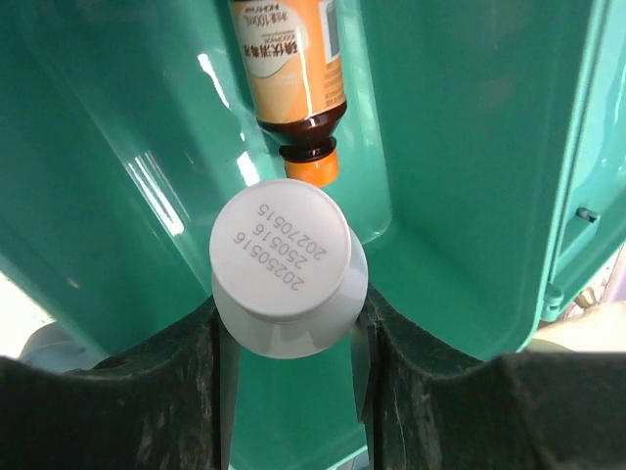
The surface at column 143, row 79 or the white plastic bottle at column 285, row 267: which one is farther away from the camera?
surface at column 143, row 79
I want to know how far the orange label at column 291, row 69 is from the camera. (Unit: centimeters) Just the number.
15
how much farther is the surface at column 579, row 280 compared to the surface at column 295, row 190
(Unit: centimeters) Just the number.
15
Not the pixel distance, the real one: how far is the white plastic bottle at column 285, row 267 from the orange label at column 291, row 69? (Unit: centimeters) Just the number.
10
